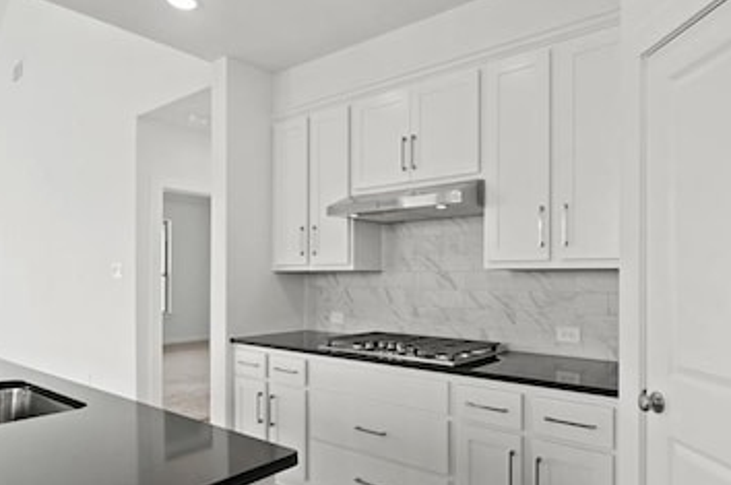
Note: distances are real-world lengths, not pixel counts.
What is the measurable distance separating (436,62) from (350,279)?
153 centimetres

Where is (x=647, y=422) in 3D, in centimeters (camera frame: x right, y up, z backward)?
(89, -57, -171)

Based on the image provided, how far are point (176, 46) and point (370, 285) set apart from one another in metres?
1.94

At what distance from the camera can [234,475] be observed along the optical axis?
45.2 inches

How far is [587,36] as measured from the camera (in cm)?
252

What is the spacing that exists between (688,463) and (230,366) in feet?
9.20

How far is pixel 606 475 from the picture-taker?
6.68ft

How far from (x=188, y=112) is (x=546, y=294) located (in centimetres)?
333

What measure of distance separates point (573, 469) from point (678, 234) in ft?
3.48

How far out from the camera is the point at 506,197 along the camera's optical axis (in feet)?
9.06

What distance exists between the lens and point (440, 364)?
2.59m

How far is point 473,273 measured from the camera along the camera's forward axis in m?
3.22

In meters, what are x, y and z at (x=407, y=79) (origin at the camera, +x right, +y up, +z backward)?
(0.25, 0.91, -3.26)

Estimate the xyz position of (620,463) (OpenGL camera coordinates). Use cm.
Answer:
(86, -75, -183)

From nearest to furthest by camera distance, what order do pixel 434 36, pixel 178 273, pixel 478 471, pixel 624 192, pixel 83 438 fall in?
pixel 83 438
pixel 624 192
pixel 478 471
pixel 434 36
pixel 178 273

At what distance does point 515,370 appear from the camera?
8.07 ft

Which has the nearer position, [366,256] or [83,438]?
[83,438]

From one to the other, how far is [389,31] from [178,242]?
633 cm

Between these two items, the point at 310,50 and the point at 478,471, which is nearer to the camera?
the point at 478,471

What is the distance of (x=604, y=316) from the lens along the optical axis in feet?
8.73

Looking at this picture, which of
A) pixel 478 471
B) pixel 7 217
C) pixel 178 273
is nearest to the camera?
pixel 478 471

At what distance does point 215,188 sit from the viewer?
12.5 feet
